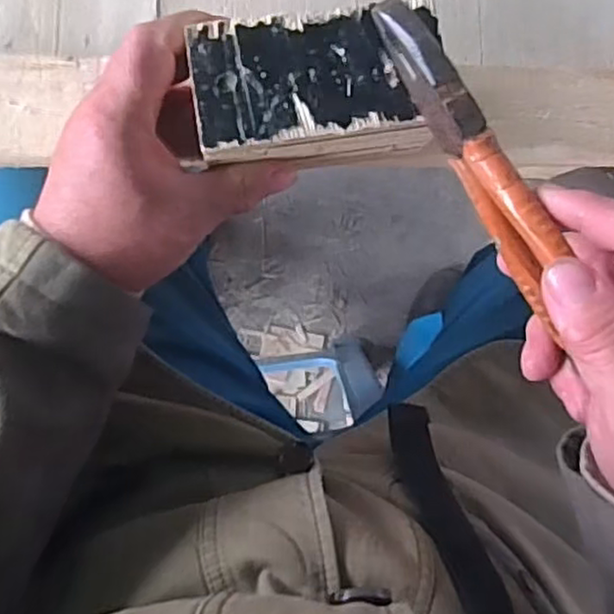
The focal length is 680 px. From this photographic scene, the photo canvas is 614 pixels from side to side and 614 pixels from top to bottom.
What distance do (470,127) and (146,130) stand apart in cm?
14.7

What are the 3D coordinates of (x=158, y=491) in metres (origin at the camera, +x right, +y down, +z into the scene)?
(-0.082, 0.099, 0.408)

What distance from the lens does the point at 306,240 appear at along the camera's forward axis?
41.96 inches

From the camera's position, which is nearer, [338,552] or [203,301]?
[338,552]

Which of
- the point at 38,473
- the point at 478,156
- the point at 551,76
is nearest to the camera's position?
the point at 478,156

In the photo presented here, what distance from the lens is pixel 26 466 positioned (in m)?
0.317

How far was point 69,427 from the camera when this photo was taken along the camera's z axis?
333 mm

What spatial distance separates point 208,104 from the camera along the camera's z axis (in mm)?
298

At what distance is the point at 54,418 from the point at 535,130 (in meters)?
0.314

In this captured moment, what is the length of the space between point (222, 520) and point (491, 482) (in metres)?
0.197

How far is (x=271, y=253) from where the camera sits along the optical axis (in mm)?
1059

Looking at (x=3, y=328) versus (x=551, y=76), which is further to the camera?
(x=551, y=76)

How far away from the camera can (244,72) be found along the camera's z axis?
0.298 meters

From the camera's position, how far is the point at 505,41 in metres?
0.419

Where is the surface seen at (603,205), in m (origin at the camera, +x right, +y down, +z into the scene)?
(0.119, -0.041, 0.260)

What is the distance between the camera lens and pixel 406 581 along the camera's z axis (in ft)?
1.112

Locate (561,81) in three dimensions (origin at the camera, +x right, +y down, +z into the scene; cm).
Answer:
(16.5, -14.6, 40.8)

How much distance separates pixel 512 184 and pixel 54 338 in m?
0.207

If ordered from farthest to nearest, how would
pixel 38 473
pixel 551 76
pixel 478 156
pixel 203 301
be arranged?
pixel 203 301 > pixel 551 76 > pixel 38 473 > pixel 478 156

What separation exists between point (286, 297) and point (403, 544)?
72.7 cm

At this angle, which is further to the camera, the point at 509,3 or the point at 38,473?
the point at 509,3

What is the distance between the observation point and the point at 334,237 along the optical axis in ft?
3.518

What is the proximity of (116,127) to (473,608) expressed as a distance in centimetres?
27.7
